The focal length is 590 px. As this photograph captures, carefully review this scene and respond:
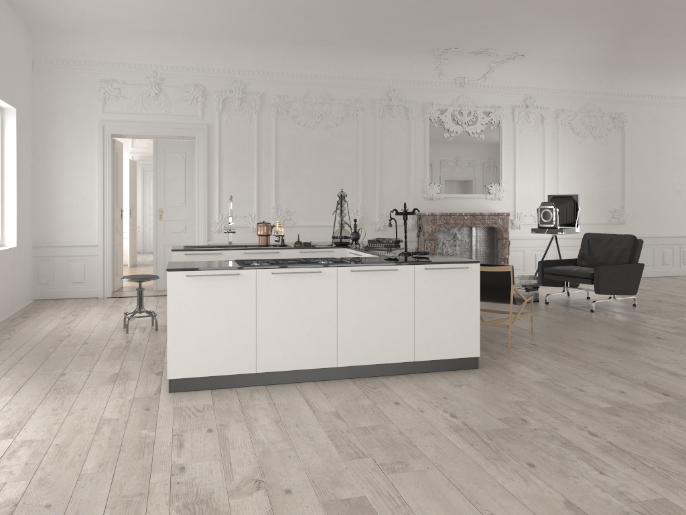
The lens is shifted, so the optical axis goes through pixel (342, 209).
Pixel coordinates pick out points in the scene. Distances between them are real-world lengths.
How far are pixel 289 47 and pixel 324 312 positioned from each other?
5.72m

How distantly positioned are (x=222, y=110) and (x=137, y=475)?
6.90 metres

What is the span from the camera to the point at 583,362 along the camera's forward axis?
505 cm

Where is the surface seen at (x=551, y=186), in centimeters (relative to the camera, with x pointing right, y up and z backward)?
(376, 42, -1071)

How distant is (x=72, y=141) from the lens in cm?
862

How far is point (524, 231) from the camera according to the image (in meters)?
10.6

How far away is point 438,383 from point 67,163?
658 centimetres

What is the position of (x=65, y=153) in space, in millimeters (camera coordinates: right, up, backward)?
(-4020, 815, -8594)

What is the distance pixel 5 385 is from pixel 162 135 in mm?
5255

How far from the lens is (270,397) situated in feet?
13.5

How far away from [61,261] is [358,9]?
5.50m

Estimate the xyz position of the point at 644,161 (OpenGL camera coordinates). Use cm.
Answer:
(571, 91, -1124)

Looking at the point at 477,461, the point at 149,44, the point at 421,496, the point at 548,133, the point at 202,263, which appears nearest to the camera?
the point at 421,496

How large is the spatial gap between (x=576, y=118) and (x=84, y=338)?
29.3 ft

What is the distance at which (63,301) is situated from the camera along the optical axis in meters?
8.37

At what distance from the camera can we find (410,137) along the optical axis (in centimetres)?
997

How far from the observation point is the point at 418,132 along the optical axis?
395 inches

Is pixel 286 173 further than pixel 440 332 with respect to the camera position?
Yes

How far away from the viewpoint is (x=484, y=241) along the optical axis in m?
10.3

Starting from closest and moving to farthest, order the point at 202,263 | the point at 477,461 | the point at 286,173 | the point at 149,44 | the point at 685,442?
the point at 477,461 < the point at 685,442 < the point at 202,263 < the point at 149,44 < the point at 286,173

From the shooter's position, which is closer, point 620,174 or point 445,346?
point 445,346

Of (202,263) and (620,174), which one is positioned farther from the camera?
(620,174)

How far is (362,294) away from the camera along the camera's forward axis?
4580 millimetres
